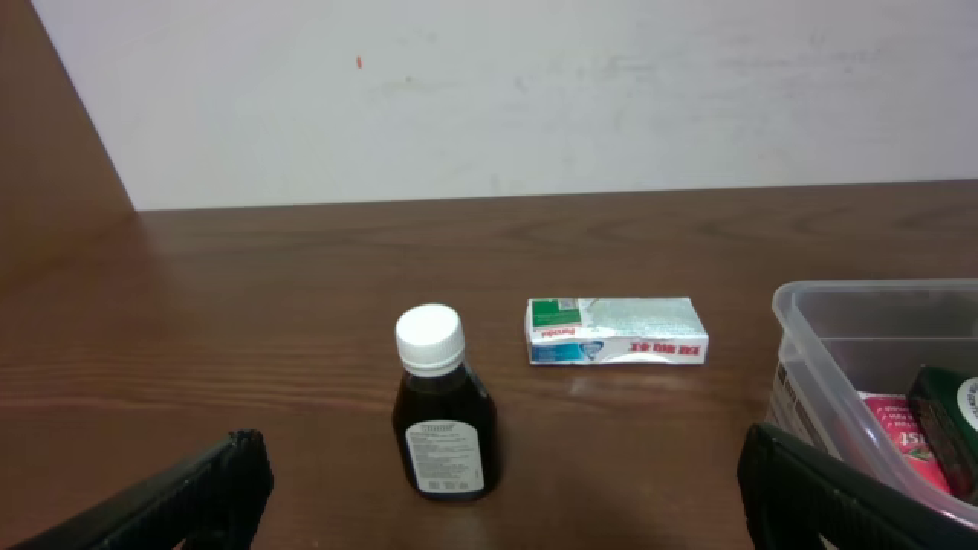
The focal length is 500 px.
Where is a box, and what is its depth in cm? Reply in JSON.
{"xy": [867, 327], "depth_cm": 25.6}
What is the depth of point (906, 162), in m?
0.545
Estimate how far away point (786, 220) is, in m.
0.506
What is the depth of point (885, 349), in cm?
26.3
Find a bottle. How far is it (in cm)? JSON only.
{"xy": [443, 419], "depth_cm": 23.3}
